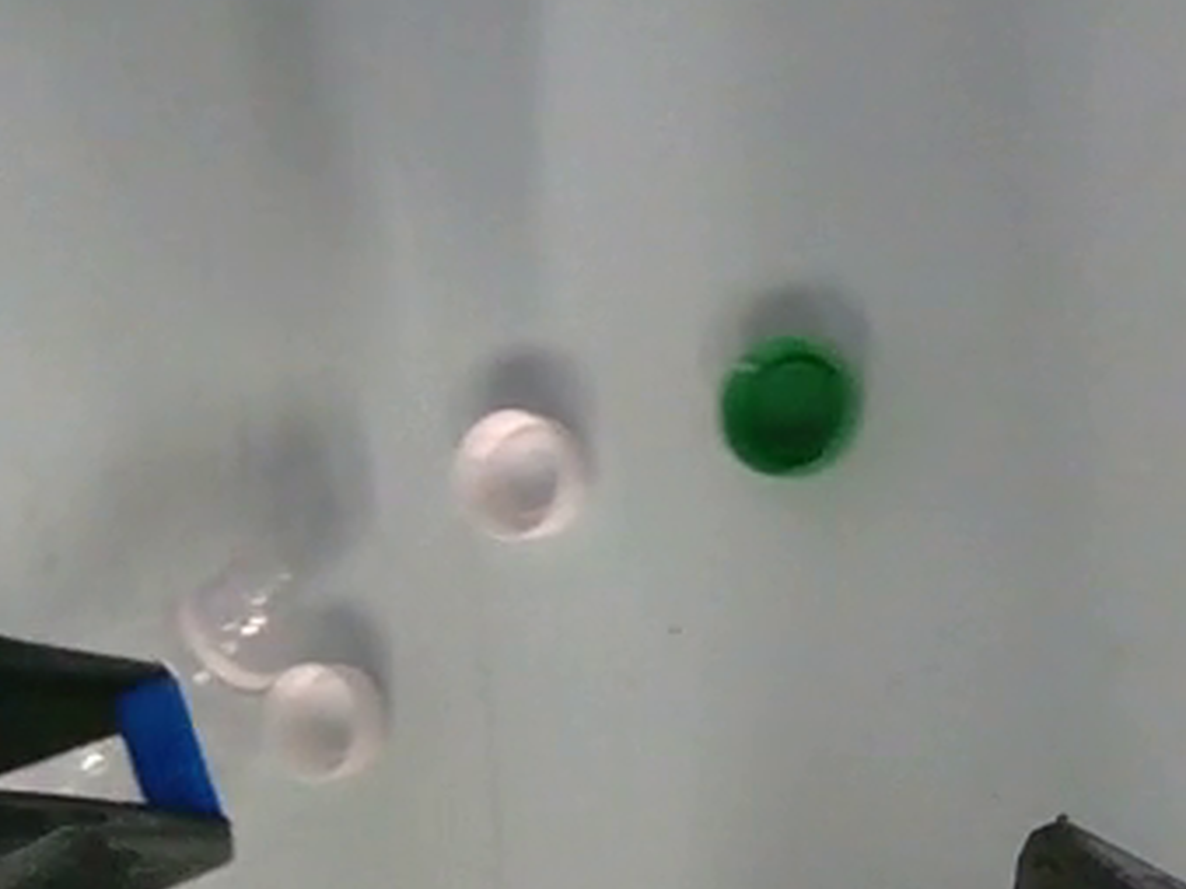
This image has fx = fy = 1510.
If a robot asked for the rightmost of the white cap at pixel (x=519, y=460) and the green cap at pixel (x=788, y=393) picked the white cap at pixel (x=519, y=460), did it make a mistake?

yes

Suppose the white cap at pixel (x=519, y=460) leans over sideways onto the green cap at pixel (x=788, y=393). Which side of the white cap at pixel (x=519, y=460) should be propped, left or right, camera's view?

right

